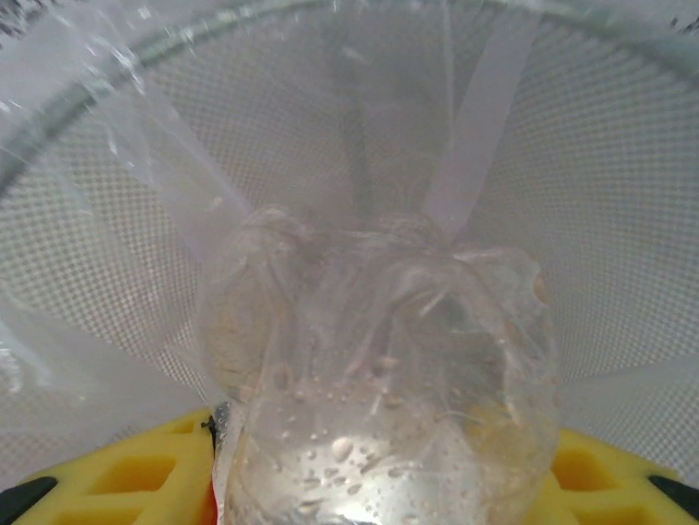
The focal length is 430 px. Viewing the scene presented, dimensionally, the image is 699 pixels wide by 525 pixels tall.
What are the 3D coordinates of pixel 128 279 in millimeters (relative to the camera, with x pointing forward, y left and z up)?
(164, 85, -5)

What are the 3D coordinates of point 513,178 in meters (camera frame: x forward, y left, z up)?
(0.179, -0.069, 0.037)

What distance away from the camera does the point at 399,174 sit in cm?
20.5

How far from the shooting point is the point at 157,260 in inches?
6.80

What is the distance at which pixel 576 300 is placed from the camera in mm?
197

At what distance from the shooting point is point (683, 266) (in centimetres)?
14.0

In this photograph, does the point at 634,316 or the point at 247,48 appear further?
the point at 634,316

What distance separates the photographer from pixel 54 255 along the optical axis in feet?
0.446

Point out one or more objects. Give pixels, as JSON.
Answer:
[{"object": "clear plastic bottle", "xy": [382, 361]}]

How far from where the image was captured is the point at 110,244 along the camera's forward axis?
0.151 meters

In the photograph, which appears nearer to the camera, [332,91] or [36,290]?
[36,290]

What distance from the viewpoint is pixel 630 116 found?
129 mm

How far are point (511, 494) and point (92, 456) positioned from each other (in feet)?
0.215

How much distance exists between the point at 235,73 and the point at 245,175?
0.045 m

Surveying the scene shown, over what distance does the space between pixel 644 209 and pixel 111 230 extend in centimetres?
18.3

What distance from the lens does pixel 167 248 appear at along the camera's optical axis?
0.570 feet

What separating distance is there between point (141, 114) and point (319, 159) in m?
0.078

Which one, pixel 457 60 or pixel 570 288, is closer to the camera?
pixel 457 60
